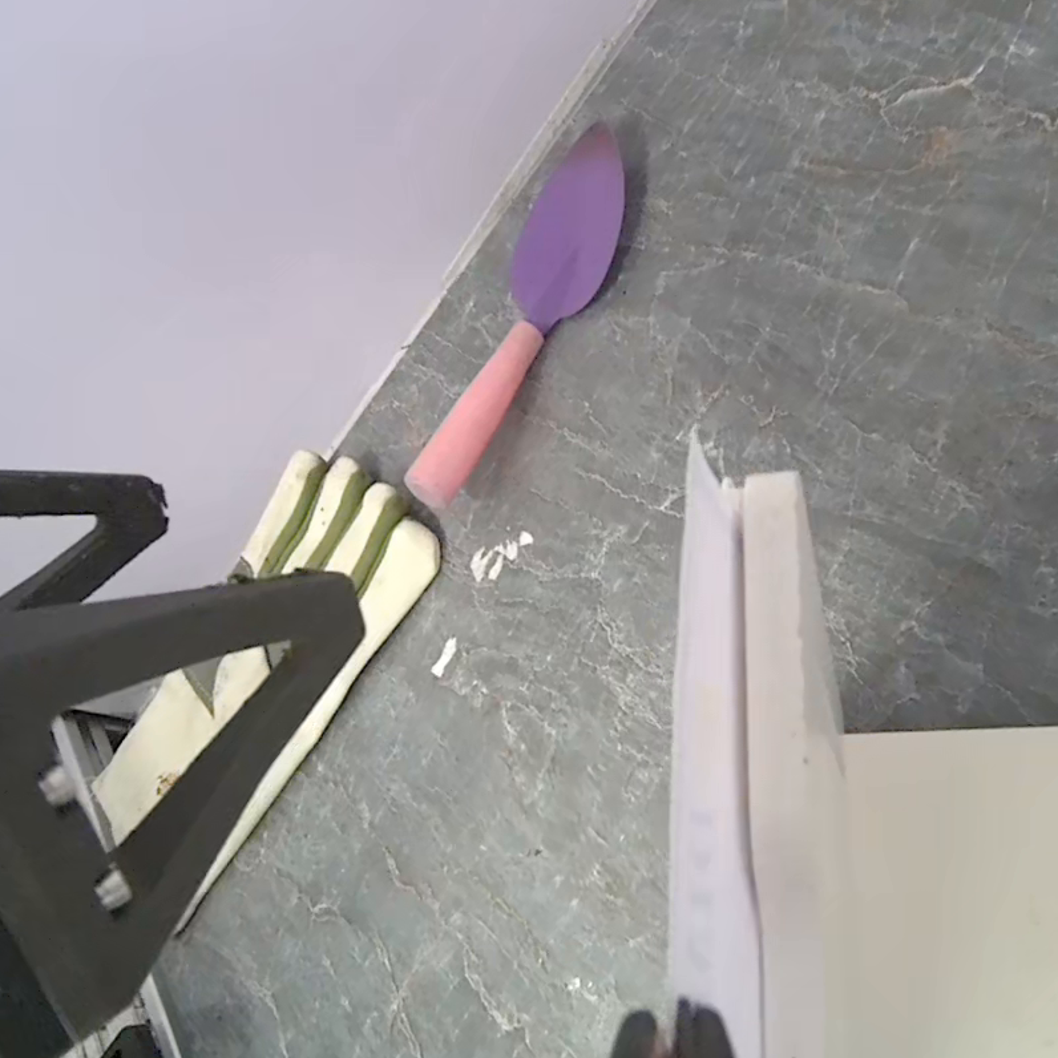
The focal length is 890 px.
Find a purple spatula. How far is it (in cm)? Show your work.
Position in the image: (568, 237)
Edges: (447, 503), (616, 141)
Size in the image = √((616 − 447)² + (503 − 141)²) = 400 px
Real size ≈ 19.9 cm
Distance = focal length × real size / size in the image = 890 × 19.9 / 400 = 44.3 cm
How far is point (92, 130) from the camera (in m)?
0.425
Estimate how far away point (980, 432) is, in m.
0.342
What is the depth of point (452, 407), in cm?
49.4
